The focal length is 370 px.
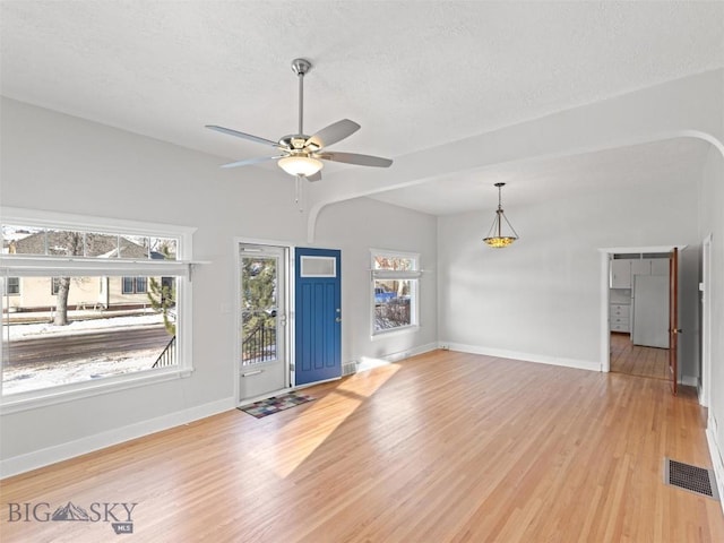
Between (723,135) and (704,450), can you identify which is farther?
(704,450)

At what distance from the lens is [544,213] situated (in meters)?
6.67

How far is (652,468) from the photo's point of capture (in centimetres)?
304

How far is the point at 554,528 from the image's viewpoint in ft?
7.66

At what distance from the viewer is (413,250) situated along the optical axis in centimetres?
736

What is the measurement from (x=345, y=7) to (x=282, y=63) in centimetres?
67

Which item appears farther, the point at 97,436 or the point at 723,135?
the point at 97,436

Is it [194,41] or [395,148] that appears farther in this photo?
[395,148]

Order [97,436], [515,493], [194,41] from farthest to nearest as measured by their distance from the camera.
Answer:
1. [97,436]
2. [515,493]
3. [194,41]

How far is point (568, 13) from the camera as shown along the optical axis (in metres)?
1.97

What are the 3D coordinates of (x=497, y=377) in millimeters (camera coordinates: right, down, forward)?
(2107, 1648, 5766)

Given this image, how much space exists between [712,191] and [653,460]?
2770mm

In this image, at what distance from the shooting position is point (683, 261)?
5.61 metres

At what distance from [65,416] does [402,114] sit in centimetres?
391

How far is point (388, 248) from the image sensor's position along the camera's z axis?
6727 mm

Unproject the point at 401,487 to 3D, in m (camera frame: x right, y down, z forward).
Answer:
(0.29, 1.62, 2.78)

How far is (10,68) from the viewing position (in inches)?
99.0

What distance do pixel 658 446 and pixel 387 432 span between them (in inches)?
99.6

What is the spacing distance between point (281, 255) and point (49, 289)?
2.51m

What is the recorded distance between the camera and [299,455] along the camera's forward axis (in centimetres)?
326

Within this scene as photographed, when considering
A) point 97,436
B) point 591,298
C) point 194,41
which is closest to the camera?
point 194,41

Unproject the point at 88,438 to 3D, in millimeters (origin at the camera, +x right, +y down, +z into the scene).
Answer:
(-2446, 1494, 3312)

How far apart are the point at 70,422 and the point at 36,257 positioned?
1.45 meters
